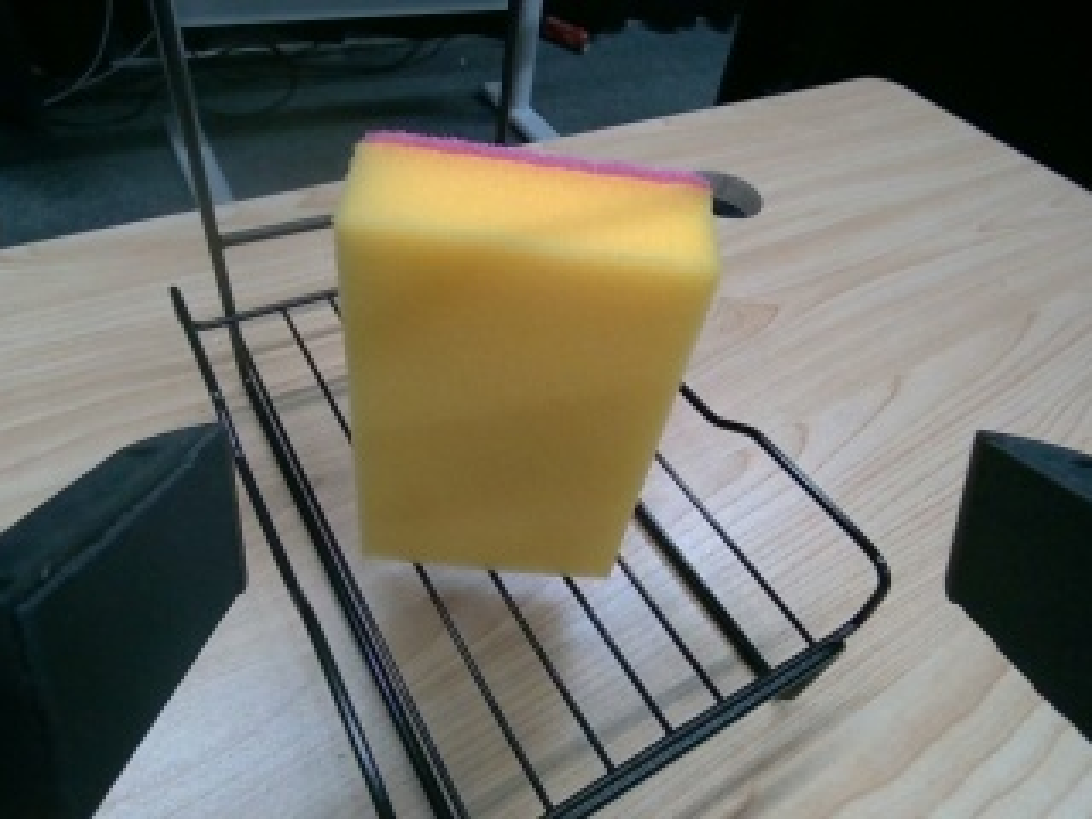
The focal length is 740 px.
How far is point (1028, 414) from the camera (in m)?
0.331
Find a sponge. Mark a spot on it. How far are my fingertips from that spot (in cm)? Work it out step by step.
Where the fingertips would meet: at (582, 459), depth: about 11.4 cm
Sponge: at (530, 261), depth: about 13.0 cm
Ahead = object depth - fingertip depth = 13.0 - 11.4 = 1.6 cm
Right of the fingertips: about -0.8 cm
Down from the fingertips: about -3.4 cm
Total distance = sqrt(ahead^2 + right^2 + down^2) = sqrt(1.6^2 + (-0.8)^2 + (-3.4)^2) = 3.8 cm
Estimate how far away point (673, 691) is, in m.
0.226
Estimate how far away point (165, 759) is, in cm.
19.6
